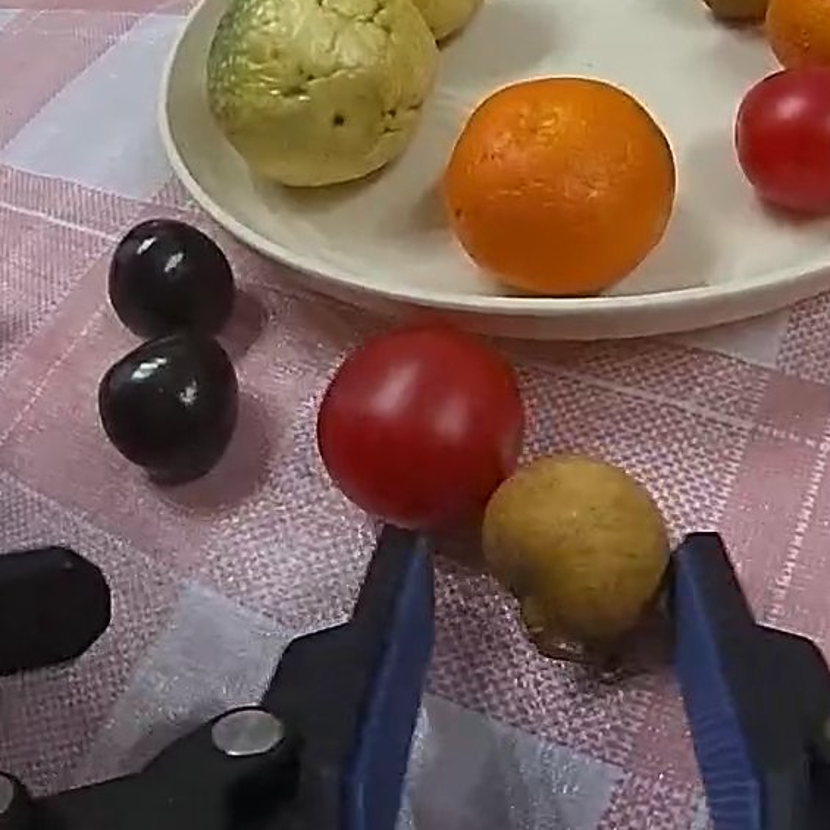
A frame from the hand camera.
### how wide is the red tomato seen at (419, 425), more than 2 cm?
yes

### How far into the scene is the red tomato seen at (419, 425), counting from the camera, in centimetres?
12.3

